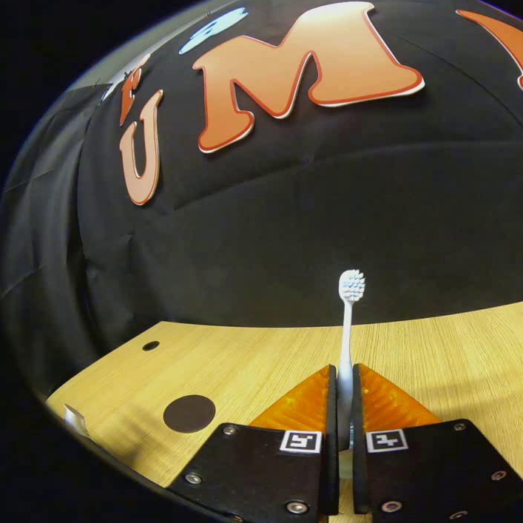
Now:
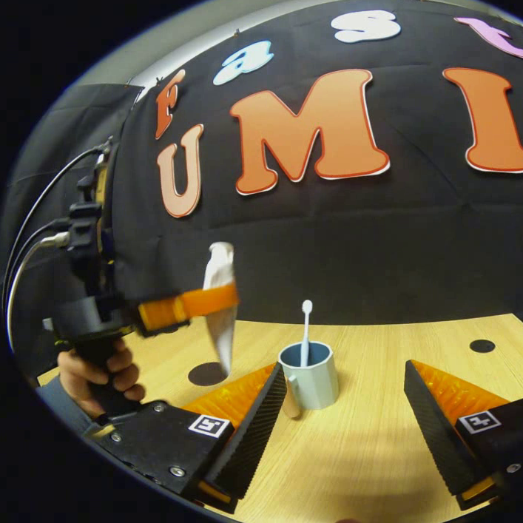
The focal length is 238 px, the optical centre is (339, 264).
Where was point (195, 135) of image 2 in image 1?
[153, 103]
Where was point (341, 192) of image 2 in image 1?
[352, 124]
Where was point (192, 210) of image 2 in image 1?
[154, 191]
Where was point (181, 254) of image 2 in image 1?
[152, 249]
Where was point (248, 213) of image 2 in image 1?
[219, 177]
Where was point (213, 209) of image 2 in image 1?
[175, 183]
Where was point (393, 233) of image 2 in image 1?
[441, 180]
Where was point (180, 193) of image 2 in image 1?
[140, 174]
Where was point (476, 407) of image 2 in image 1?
on the gripper
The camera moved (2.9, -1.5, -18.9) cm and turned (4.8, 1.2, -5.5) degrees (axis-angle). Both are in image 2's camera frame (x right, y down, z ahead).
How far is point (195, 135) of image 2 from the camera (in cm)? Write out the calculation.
Match in image 1: (153, 103)
Lens distortion: too large to triangulate
Depth by eye: about 49.0 cm
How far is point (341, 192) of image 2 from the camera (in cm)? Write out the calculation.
Match in image 1: (352, 124)
Lens distortion: too large to triangulate
Depth by eye: about 46.2 cm
